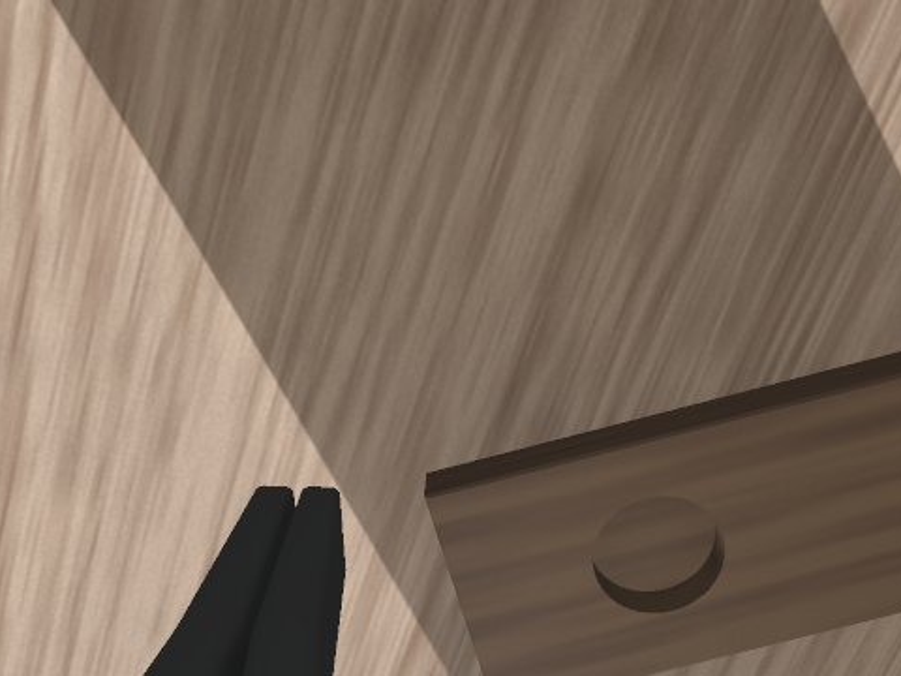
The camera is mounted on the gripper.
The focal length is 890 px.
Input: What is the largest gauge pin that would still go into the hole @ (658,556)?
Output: 2 centimeters
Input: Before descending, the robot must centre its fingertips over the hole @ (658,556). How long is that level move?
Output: 6 centimeters
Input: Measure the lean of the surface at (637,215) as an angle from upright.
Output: 90 degrees
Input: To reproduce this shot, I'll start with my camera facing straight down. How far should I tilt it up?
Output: 18 degrees
